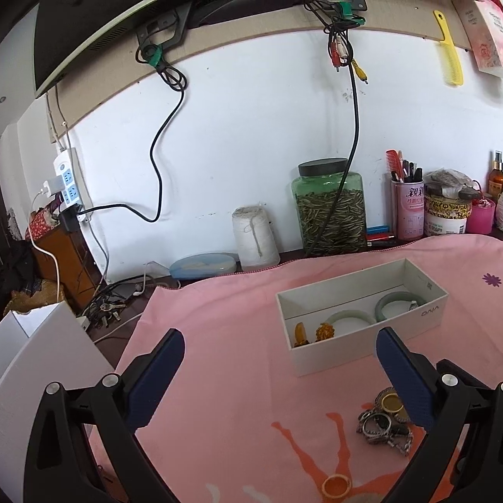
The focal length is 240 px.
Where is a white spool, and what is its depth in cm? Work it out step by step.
Pixel: (257, 250)
Edge pixels: (236, 242), (271, 233)
Size in pixels = sqrt((271 - 236)^2 + (242 - 233)^2) = 36 px
Actual size ≈ 6.4 cm
Distance from the camera = focal length * actual size / size in pixels = 240 * 6.4 / 36 = 42.7 cm
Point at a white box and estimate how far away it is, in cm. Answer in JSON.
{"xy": [309, 304], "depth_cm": 30.1}
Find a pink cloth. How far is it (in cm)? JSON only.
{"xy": [236, 430], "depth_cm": 18.2}
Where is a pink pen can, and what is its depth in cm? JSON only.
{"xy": [408, 196], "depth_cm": 37.2}
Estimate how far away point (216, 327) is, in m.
0.321
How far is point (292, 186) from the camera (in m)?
0.384
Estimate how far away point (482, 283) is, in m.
0.262
